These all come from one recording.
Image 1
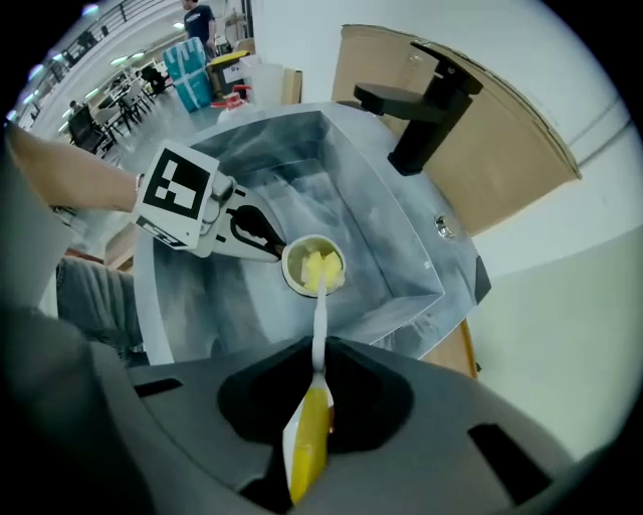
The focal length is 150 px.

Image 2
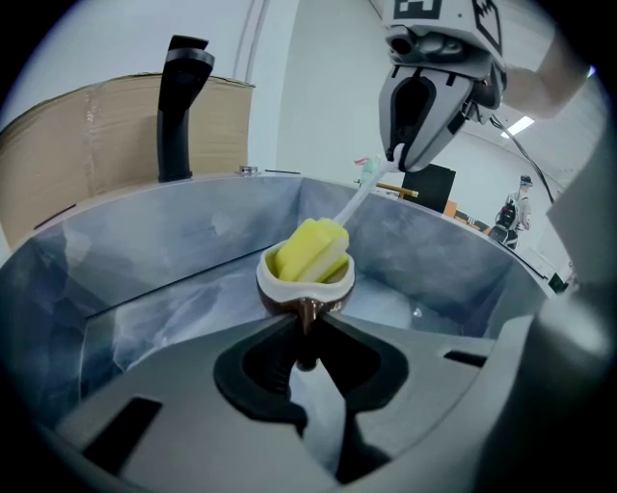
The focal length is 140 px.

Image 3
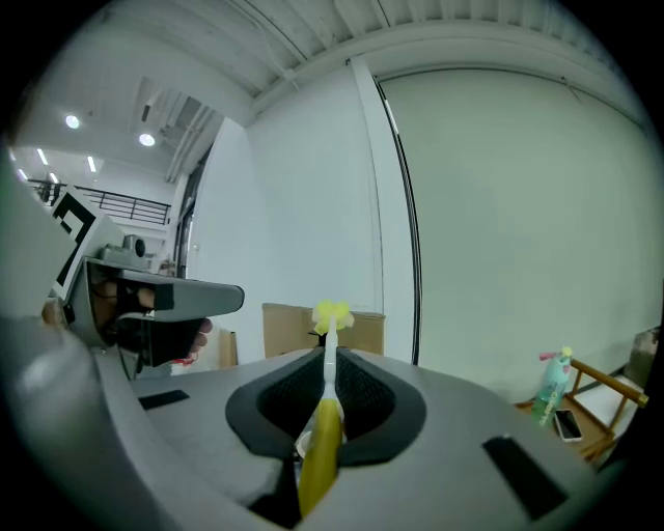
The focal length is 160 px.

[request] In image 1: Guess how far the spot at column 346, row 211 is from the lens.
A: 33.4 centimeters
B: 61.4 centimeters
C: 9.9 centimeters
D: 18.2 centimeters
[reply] A
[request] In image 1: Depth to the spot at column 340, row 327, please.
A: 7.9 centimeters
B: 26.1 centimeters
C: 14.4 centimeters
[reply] B
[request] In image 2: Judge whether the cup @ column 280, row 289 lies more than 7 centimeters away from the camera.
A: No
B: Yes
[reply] B
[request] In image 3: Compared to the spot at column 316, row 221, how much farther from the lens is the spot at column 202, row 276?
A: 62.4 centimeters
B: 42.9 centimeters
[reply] A
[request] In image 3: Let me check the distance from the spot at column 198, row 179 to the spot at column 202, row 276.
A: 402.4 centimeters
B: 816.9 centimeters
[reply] A
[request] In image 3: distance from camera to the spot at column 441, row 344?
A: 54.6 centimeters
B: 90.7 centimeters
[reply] A
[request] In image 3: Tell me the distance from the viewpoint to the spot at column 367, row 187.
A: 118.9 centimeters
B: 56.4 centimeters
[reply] B
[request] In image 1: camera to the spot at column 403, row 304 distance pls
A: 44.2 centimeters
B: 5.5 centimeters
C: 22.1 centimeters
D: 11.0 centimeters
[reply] C
